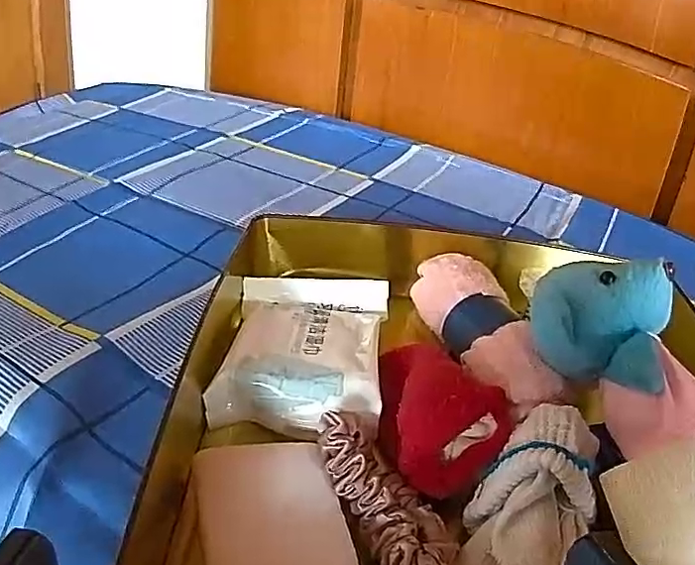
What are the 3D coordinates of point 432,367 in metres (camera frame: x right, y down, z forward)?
(0.040, 0.039, 0.279)

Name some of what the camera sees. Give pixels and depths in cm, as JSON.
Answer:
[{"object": "pink scrunchie", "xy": [385, 505], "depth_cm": 22.9}, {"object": "wipes packet", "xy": [300, 361], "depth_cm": 29.2}]

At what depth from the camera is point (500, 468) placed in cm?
23.2

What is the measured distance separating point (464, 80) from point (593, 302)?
436mm

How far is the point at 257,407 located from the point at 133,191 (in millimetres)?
293

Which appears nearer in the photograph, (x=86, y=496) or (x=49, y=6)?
(x=86, y=496)

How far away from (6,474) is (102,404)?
0.06 meters

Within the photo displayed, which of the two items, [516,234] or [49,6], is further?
[49,6]

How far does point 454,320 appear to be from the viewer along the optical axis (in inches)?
12.85

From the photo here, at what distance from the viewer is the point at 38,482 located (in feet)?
0.78

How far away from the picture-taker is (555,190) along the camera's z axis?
568mm

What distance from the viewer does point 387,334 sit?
358mm

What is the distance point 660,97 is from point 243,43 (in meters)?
0.55

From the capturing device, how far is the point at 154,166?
1.781 feet

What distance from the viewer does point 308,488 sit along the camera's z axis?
0.774ft

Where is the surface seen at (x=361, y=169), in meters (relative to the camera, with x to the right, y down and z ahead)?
(0.014, -0.107, 0.572)

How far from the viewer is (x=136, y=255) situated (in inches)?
16.08

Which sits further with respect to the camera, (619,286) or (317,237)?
(317,237)
